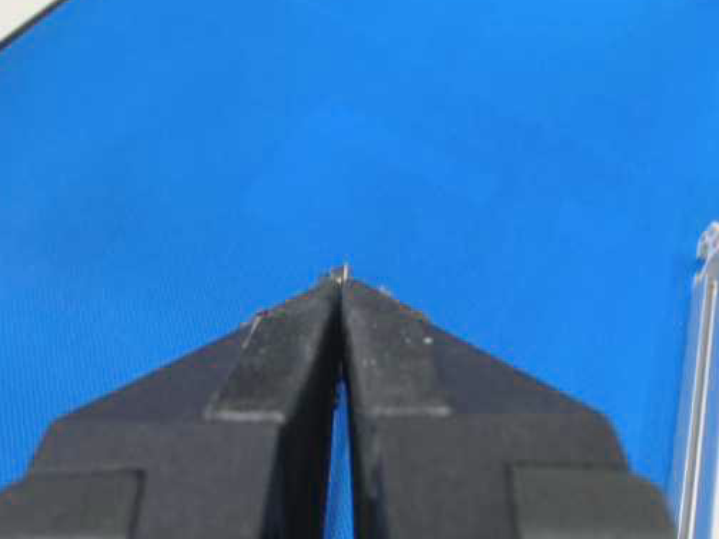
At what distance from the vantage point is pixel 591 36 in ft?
1.357

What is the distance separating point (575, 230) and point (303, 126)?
0.342 feet

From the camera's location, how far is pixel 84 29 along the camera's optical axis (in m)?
0.339

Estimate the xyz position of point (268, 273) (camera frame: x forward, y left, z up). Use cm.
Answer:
(28.8, 2.8, -0.1)

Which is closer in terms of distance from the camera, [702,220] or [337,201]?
[337,201]

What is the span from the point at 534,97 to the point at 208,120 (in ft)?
0.442

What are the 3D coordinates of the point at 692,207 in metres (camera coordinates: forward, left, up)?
(0.353, -0.126, 0.024)

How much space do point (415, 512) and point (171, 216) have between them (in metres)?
0.227

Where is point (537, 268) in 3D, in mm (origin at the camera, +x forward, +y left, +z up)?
(314, -60, 0)

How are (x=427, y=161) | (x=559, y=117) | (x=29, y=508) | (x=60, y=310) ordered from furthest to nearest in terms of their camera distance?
1. (x=559, y=117)
2. (x=427, y=161)
3. (x=60, y=310)
4. (x=29, y=508)

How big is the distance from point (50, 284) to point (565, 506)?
0.216 metres

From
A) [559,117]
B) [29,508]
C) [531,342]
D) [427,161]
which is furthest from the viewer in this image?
[559,117]

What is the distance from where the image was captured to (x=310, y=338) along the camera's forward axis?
12.2 cm

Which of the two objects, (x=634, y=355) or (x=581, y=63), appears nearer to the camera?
(x=634, y=355)

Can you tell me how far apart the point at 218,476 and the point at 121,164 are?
23.7cm

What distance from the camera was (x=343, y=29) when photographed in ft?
1.231

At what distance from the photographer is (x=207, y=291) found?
0.910 feet

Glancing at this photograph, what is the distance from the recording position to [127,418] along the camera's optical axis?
0.296ft

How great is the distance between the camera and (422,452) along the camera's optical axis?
3.29 inches

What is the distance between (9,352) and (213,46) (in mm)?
152

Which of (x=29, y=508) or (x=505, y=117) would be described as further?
(x=505, y=117)

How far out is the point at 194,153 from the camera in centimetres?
31.2

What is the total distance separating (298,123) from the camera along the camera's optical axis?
0.334 metres
